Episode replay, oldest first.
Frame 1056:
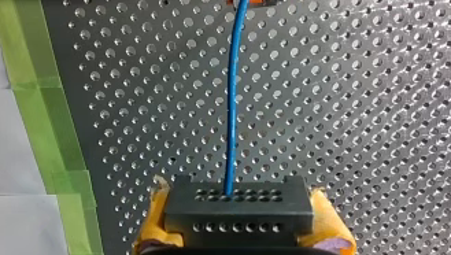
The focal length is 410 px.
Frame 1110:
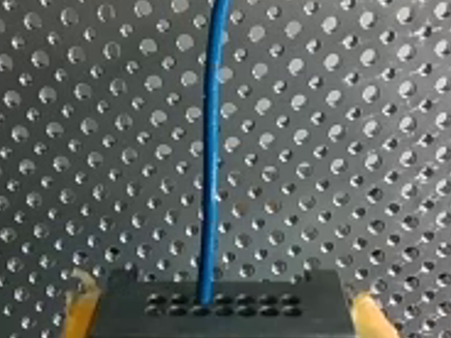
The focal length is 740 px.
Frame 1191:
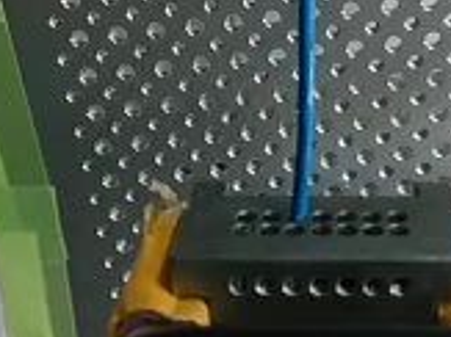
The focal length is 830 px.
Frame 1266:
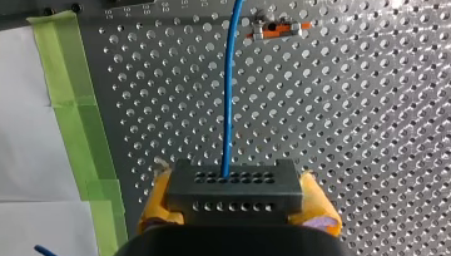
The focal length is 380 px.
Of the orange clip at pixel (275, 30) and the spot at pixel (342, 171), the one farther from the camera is the spot at pixel (342, 171).
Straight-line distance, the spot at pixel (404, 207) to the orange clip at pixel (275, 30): 32 cm.
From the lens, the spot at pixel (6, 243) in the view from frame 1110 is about 44 cm away.
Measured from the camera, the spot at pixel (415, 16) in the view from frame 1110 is 41 cm away.
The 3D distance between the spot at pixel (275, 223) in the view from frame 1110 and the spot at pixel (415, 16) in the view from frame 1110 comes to 14 cm.
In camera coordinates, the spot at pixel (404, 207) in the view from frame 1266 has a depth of 45 cm.
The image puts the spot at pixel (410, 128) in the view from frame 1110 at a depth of 43 cm.
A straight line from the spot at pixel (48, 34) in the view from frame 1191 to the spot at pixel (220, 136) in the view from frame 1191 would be 10 cm long.
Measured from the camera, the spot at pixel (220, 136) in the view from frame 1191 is 45 cm away.
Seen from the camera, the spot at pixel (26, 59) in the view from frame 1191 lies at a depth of 44 cm.
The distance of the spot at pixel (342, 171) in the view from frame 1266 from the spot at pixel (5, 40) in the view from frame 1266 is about 40 cm.
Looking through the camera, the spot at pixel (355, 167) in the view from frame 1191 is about 45 cm away.
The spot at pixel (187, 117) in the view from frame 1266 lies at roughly 43 cm from the camera.
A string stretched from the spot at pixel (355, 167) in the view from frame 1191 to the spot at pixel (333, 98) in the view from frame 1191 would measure 4 cm.
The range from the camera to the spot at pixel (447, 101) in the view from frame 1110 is 42 cm.
